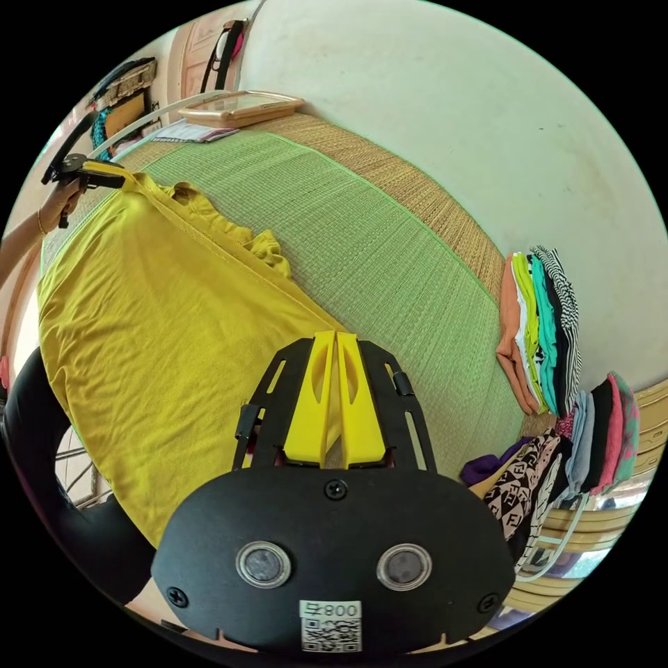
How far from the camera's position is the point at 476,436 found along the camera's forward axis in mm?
269

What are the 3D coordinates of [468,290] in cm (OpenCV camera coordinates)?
(28.7, -10.5, 34.5)

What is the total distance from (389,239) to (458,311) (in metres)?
0.187

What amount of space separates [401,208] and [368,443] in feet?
1.477

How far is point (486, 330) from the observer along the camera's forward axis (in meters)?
0.332

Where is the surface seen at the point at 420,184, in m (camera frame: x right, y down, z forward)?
(0.240, -0.422, 0.398)

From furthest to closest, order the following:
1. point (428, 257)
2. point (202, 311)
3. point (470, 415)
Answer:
1. point (428, 257)
2. point (470, 415)
3. point (202, 311)

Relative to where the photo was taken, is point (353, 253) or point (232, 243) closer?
point (232, 243)

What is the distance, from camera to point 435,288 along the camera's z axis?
0.319 metres

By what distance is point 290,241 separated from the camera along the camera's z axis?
263 mm

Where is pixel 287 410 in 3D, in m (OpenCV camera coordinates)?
(-0.018, 0.028, 0.073)

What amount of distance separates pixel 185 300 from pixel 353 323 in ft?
0.733

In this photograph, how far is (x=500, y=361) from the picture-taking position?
313mm

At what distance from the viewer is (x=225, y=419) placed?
183mm

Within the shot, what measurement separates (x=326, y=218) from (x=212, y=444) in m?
0.361

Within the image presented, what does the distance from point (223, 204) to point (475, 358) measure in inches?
20.58

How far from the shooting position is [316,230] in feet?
0.916

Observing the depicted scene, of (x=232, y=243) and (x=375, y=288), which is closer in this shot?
(x=232, y=243)

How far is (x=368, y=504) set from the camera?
0.133ft

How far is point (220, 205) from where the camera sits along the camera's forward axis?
0.247 metres

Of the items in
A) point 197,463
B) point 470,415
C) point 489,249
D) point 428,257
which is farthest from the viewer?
point 489,249

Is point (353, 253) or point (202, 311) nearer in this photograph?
point (202, 311)

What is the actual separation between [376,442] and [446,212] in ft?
1.883
